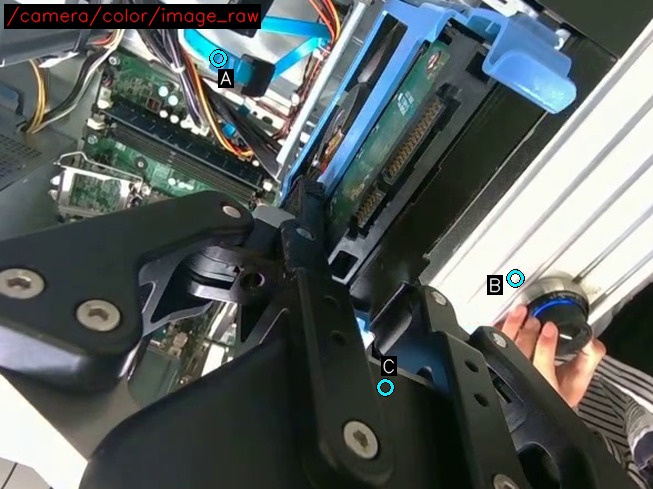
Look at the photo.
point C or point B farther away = Point B.
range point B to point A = 38.5 cm.
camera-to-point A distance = 17.1 cm.
